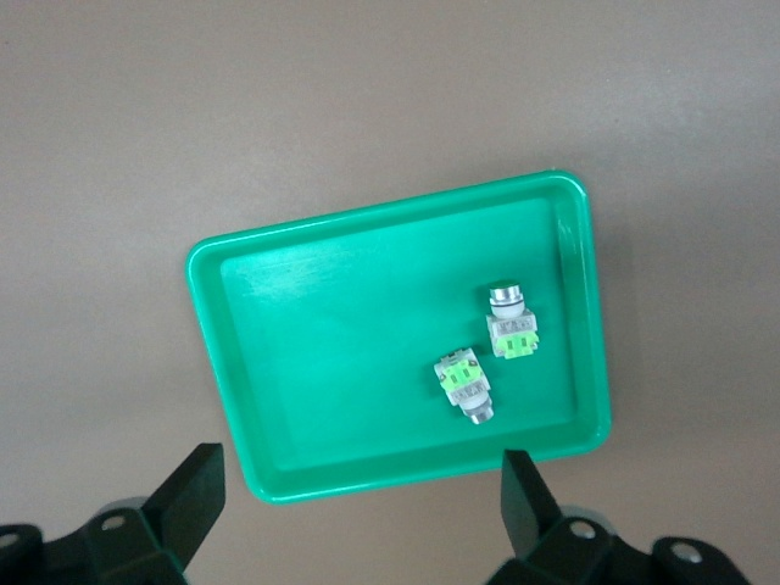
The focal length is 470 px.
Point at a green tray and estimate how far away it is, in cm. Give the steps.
Location: (329, 316)
Edges: (216, 379), (598, 305)
Size in the image = √((598 - 216)² + (379 - 305)²) = 389 px
Actual size ≈ 33.5 cm
Depth = focal length · actual size / size in the image = 470 · 33.5 / 389 = 40.5 cm
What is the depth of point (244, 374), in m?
0.433
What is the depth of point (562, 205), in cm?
39.2
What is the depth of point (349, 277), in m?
0.417
